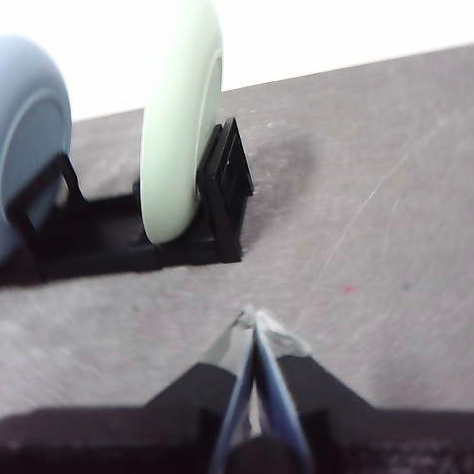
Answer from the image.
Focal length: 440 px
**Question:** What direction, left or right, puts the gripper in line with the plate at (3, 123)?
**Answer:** left

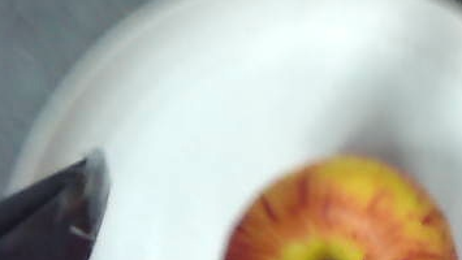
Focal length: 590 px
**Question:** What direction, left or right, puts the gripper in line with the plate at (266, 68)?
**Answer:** left

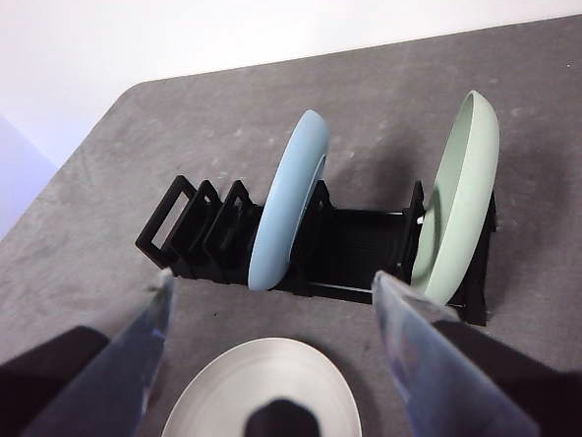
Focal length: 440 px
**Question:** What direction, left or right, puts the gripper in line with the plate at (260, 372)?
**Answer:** left

